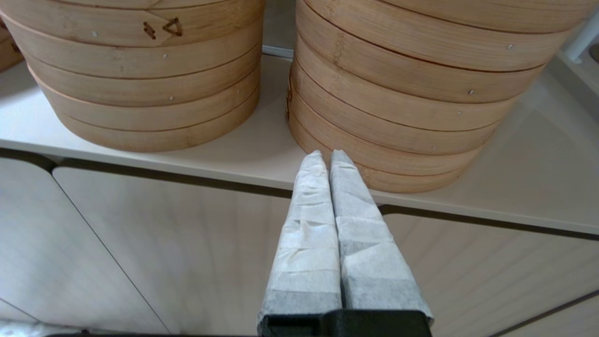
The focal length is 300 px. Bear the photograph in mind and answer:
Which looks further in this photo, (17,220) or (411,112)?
(17,220)

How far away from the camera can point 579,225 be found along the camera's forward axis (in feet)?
1.294

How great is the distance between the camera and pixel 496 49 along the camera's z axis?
24.0cm

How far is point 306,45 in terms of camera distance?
1.041 ft

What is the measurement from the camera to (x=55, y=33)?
26.6 cm

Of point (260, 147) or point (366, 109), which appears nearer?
point (366, 109)

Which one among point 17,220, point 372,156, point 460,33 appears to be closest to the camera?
point 460,33

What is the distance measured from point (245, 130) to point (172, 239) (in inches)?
9.37

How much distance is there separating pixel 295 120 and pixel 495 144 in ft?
1.050

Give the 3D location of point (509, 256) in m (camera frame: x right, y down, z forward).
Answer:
(0.322, 0.134, 0.461)

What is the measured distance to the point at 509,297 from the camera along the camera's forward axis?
1.917ft

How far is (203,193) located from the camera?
0.403m

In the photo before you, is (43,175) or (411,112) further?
(43,175)

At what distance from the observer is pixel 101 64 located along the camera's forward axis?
11.18 inches

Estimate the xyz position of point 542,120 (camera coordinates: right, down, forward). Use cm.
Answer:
(42.2, -8.7, 52.2)

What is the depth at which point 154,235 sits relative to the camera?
19.76 inches

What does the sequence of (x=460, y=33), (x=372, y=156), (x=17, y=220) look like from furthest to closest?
(x=17, y=220) → (x=372, y=156) → (x=460, y=33)

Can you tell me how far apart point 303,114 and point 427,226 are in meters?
0.227

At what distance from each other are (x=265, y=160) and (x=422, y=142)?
0.192 meters

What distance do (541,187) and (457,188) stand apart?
0.438 ft

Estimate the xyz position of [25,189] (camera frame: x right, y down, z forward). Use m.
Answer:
(-0.394, 0.029, 0.426)

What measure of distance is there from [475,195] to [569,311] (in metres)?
0.442

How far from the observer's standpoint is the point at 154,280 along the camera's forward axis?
2.135 feet
